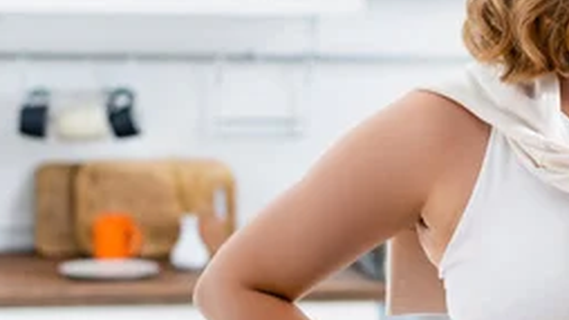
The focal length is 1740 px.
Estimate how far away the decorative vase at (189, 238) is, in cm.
381.6
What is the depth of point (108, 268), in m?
3.652
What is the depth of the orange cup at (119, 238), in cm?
382.8
